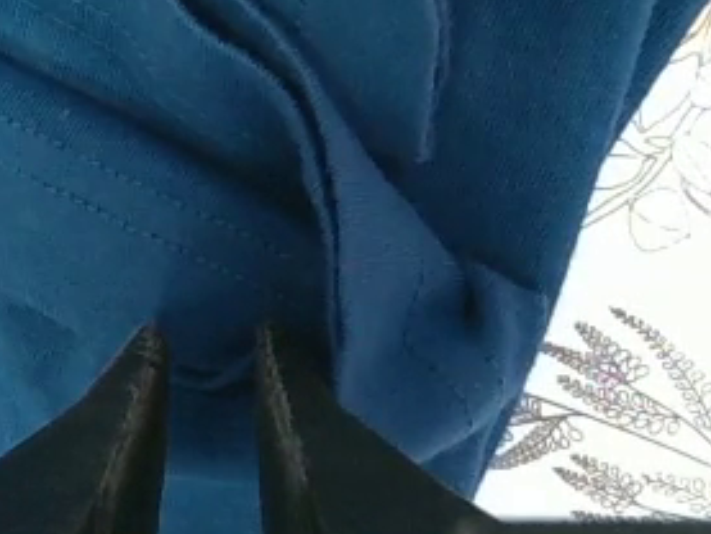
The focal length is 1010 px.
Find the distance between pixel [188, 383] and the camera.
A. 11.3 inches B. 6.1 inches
B
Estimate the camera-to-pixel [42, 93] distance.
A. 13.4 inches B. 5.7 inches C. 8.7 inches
B
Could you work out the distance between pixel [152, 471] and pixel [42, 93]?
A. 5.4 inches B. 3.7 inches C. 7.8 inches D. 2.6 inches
D
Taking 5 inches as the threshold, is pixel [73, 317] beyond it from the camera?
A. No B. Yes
B
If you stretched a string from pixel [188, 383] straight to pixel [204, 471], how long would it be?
0.6 inches
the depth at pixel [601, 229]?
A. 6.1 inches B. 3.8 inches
A
